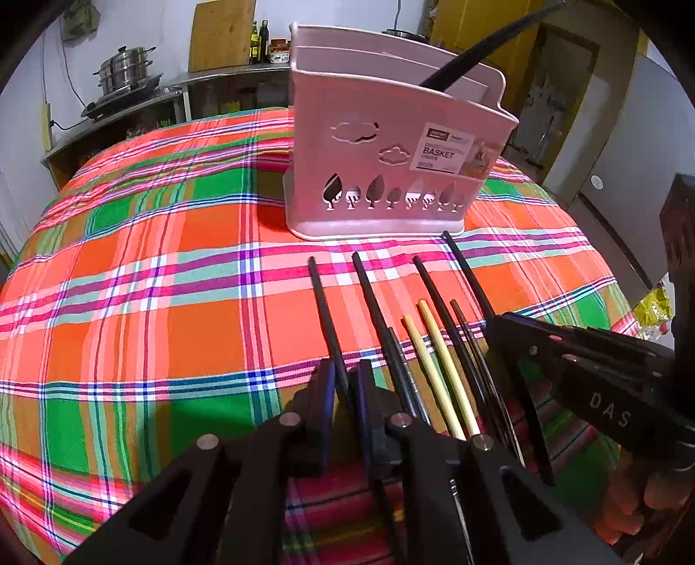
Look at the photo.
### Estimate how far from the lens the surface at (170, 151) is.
The depth is 249 millimetres.

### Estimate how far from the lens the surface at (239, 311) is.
The depth is 136 millimetres.

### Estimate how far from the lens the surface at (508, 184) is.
The depth is 276 millimetres.

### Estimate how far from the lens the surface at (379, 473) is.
The depth is 67 millimetres.

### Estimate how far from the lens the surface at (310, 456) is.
The depth is 68 millimetres.

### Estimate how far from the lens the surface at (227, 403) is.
The depth is 109 millimetres.

